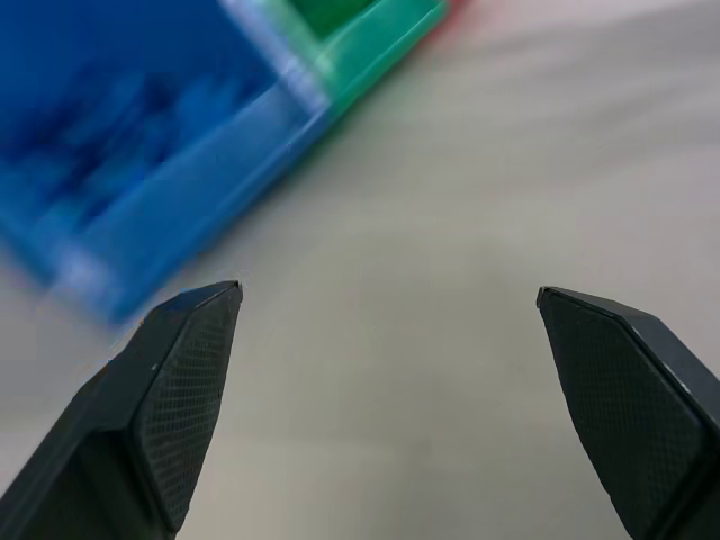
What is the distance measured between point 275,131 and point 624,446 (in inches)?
6.18

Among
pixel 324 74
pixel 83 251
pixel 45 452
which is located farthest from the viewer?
pixel 324 74

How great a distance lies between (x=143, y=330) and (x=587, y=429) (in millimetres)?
79

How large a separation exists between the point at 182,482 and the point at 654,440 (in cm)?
7.1

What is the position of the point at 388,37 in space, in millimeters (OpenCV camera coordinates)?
(15, -122, 229)

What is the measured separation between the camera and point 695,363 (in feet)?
0.207

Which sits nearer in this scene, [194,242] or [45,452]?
[45,452]

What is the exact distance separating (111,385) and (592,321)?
78 millimetres

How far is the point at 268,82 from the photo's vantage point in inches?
7.34

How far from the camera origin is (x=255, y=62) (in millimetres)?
187

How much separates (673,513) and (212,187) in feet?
0.508

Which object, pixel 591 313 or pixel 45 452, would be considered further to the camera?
pixel 591 313

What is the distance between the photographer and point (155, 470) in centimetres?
6.0

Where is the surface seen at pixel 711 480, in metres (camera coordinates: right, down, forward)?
(0.045, 0.027, 0.056)

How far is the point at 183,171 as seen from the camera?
158 millimetres

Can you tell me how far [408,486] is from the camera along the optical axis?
97 mm

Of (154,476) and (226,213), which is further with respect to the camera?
(226,213)

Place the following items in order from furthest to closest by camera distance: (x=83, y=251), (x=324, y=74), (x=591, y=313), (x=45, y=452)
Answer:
1. (x=324, y=74)
2. (x=83, y=251)
3. (x=591, y=313)
4. (x=45, y=452)

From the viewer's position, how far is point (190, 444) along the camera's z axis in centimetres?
7.1

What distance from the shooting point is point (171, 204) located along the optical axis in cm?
15.4

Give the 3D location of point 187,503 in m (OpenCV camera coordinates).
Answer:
(-0.027, 0.037, 0.070)

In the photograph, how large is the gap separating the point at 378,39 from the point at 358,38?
13 millimetres

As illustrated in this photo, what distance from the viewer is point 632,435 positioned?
68 mm
